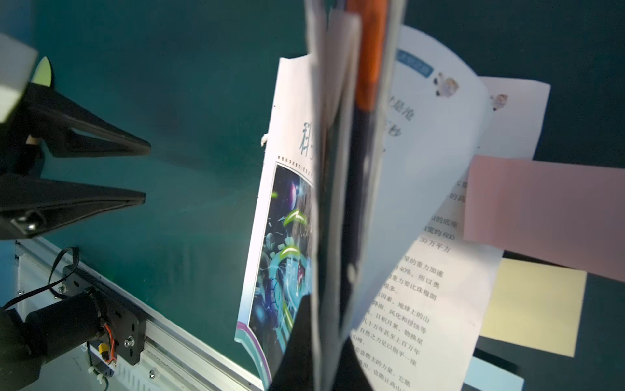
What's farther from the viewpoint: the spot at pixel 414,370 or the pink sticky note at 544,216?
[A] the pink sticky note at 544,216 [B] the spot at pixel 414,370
B
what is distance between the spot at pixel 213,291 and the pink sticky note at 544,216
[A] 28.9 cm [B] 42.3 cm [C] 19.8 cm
A
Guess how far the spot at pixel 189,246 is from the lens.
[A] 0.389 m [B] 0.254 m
B
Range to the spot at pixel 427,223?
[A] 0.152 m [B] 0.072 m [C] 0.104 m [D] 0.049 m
A
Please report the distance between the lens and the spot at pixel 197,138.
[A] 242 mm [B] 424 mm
A
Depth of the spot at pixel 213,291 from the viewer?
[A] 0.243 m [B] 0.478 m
A
